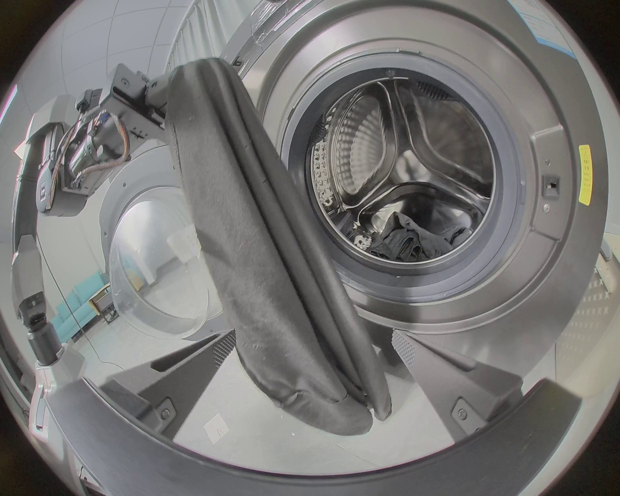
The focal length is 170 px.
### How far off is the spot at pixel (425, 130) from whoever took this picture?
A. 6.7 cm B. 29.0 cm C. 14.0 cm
B. 29.0 cm

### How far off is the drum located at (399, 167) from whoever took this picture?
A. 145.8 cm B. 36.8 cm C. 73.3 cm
B. 36.8 cm

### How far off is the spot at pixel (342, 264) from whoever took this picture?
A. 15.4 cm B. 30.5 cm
B. 30.5 cm

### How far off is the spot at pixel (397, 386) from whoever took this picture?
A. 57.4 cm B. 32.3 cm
B. 32.3 cm

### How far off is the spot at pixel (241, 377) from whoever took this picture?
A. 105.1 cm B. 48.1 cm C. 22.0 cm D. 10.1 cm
B. 48.1 cm

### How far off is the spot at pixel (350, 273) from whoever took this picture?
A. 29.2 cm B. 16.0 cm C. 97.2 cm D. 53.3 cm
A. 29.2 cm

